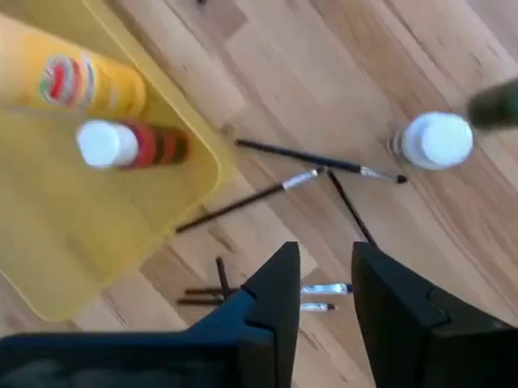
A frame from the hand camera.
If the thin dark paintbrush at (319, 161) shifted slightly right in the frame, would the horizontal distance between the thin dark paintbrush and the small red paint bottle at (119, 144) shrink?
No
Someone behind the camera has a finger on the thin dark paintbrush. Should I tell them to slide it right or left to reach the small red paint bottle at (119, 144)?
Left
